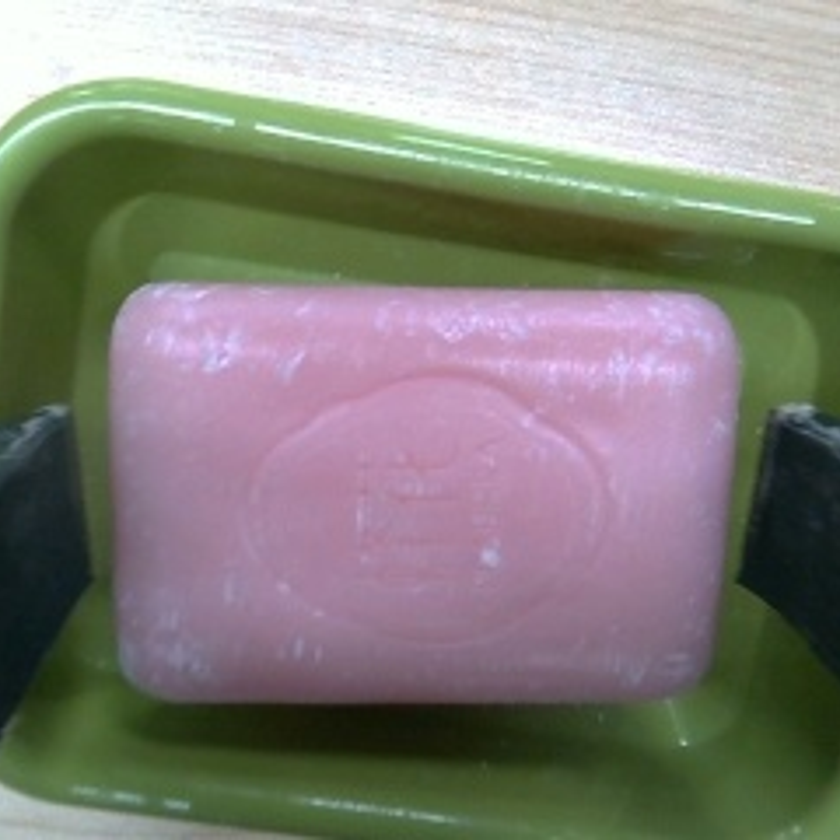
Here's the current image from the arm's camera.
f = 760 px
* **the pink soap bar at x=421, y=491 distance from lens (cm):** 7.3
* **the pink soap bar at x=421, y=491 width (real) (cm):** 4.1
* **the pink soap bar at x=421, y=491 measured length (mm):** 60
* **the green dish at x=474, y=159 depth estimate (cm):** 8.7
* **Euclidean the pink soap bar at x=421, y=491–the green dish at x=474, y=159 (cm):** 4.0
